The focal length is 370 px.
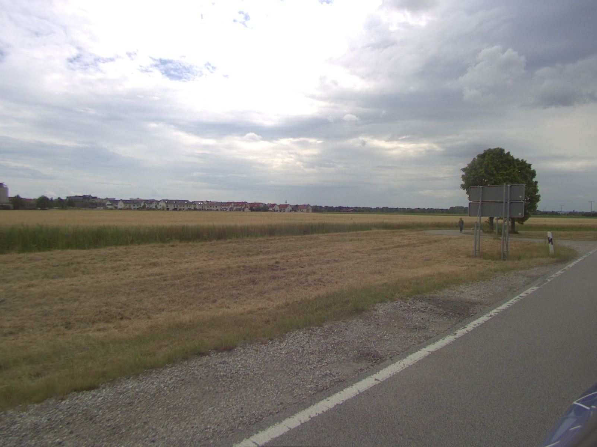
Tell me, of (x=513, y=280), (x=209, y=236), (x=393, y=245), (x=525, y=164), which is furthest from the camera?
(x=525, y=164)

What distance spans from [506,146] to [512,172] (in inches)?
99.2

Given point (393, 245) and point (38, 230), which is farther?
point (393, 245)

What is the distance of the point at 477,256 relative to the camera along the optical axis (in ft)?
49.5

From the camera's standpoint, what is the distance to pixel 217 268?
10.6m

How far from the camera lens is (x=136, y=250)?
46.6ft

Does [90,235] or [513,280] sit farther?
[90,235]

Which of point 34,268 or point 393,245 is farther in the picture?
point 393,245

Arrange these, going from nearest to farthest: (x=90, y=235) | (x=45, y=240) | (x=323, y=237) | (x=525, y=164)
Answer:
(x=45, y=240) < (x=90, y=235) < (x=323, y=237) < (x=525, y=164)

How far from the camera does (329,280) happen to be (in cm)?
900

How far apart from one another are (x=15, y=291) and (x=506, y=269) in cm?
1184

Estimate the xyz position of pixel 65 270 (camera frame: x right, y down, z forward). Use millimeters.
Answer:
(-6352, 1229, 9895)

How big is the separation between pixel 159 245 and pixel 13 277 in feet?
25.9

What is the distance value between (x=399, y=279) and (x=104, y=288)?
682cm

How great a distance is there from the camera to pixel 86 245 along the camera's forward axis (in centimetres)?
1553

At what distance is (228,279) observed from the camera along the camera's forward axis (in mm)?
8633

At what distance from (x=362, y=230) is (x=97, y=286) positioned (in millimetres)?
27590

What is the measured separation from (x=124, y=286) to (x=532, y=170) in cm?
4565

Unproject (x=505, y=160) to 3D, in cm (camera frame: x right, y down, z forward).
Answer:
(2057, -603, 3742)

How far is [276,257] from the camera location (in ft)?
45.5

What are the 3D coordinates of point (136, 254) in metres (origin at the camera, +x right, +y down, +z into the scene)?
(-5.84, 1.08, 13.14)

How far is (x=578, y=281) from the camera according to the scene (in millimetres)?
8851

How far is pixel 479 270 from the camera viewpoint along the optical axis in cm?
1063
